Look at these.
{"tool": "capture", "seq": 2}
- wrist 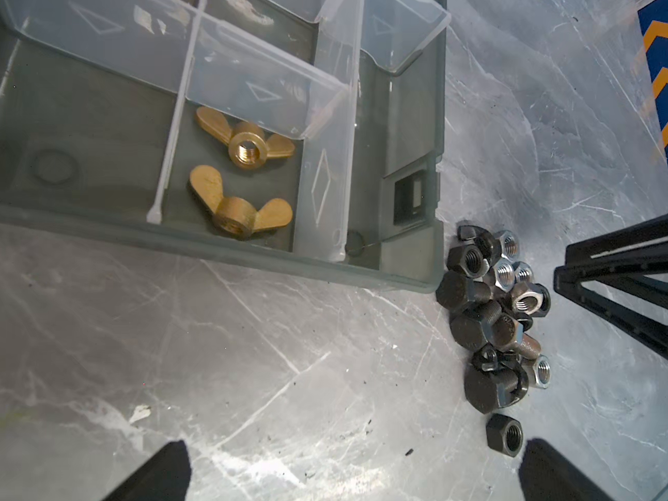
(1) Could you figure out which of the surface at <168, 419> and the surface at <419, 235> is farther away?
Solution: surface at <419, 235>
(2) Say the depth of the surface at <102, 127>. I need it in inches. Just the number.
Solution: 6.3
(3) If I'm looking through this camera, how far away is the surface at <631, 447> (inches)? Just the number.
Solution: 13.2
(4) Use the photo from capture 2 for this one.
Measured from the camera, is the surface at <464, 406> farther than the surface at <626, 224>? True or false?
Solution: False.
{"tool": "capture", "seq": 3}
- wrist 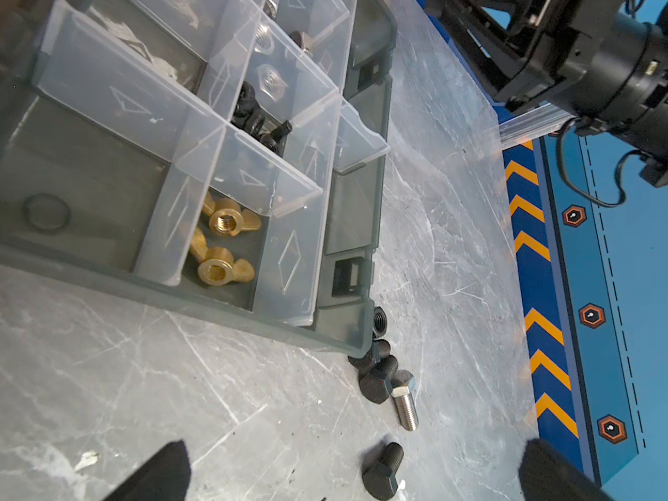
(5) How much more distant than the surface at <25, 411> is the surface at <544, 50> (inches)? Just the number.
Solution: 2.1
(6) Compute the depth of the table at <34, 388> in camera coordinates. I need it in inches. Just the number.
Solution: 5.7
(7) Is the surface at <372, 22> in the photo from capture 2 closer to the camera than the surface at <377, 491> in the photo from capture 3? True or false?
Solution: True.
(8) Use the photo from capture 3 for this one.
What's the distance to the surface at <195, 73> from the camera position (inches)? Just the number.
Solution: 8.8
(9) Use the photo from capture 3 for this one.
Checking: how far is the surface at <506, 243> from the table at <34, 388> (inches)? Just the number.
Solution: 26.8
